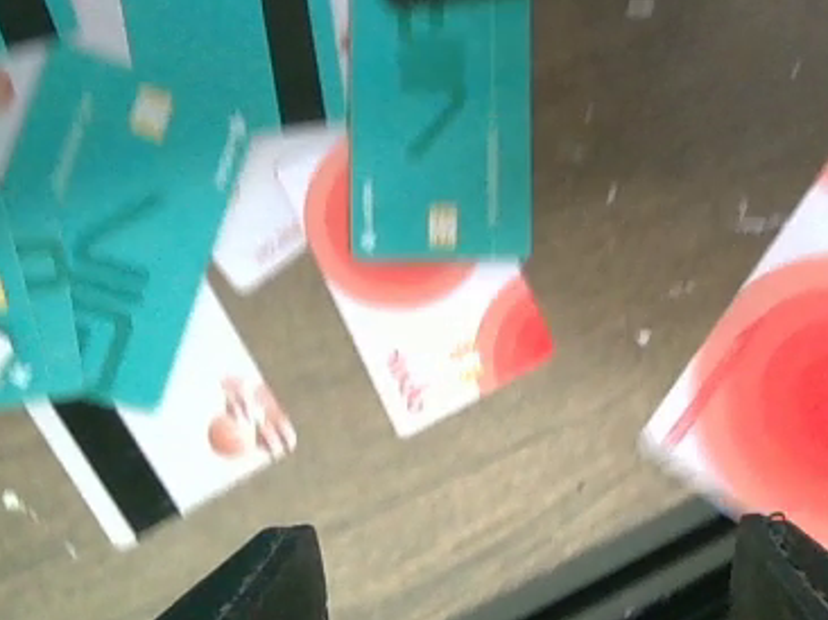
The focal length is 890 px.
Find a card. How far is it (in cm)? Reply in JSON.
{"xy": [145, 469], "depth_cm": 23.5}
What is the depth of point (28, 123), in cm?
22.3
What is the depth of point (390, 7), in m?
0.254
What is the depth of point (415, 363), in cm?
25.9
